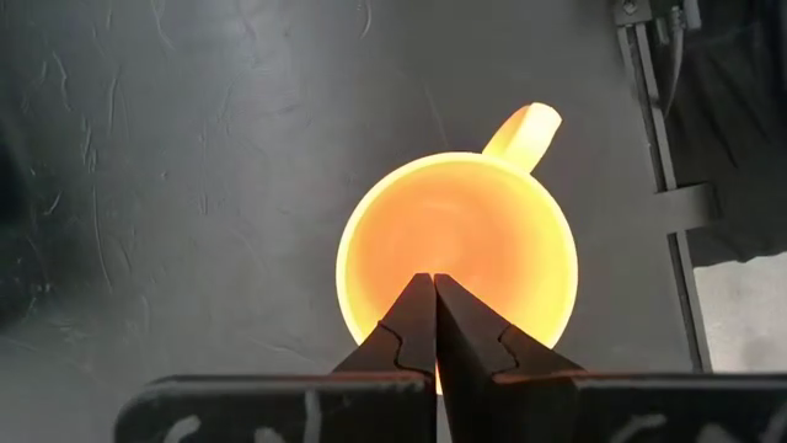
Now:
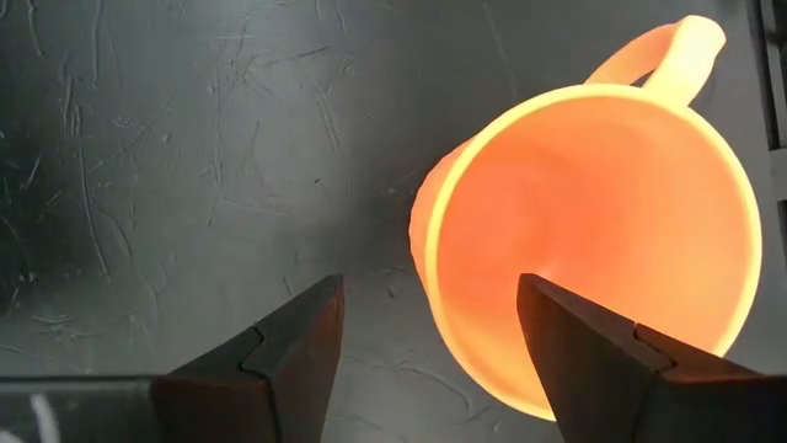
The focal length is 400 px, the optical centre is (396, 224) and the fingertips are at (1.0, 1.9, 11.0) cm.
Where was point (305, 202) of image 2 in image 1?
[275, 228]
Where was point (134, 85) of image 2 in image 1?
[140, 134]
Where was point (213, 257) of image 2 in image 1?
[198, 271]
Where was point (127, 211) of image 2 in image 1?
[129, 233]
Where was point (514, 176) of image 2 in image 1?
[442, 211]
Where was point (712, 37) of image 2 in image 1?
[550, 119]
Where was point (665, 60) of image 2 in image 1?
[515, 135]
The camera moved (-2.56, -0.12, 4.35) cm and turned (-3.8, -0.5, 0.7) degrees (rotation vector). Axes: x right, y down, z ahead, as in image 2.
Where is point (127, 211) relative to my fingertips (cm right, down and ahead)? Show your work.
Same point in image 1: (129, 233)
Lens distortion: small
Without the rotation = (129, 233) rotated by (3.8, 0.5, -0.7) degrees = (134, 210)
Shift in x = 134 − 127 = 7 px, too small to triangulate
Depth by eye ≈ 18.1 cm
Right of the camera ≈ -12.4 cm
Down from the camera ≈ -0.6 cm
Offset = (right, down, depth) − fingertips = (-12.4, -0.6, 18.1) − (1.0, 1.9, 11.0) = (-13.4, -2.5, 7.1) cm
If I closed now, would that point be between the fingertips? no
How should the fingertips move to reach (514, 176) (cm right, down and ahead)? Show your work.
Same point in image 1: (442, 211)
Lens distortion: small
Without the rotation = (442, 211) rotated by (3.8, 0.5, -0.7) degrees = (445, 184)
Shift in x = 445 − 514 = -69 px
Pixels from centre = 445 − 396 = 49 px
Depth = (focal length × move right − pixels from centre × move ahead) ÷ shift = (400 × (-2.56) − 49 × 4.35) ÷ (-69) = (-1024 − 213.15) ÷ (-69) = -1237.15 ÷ (-69) = 17.9 cm
Right of the camera = (x − centre x) × depth ÷ focal length = (514 − 396) × 17.9 ÷ 400 = 5.3 cm
Down from the camera = (y − centre y) × depth ÷ focal length = (176 − 224) × 17.9 ÷ 400 = -2.1 cm
Offset = (right, down, depth) − fingertips = (5.3, -2.1, 17.9) − (1.0, 1.9, 11.0) = (4.3, -4.0, 6.9) cm
If I closed now, would that point be between the fingertips? no
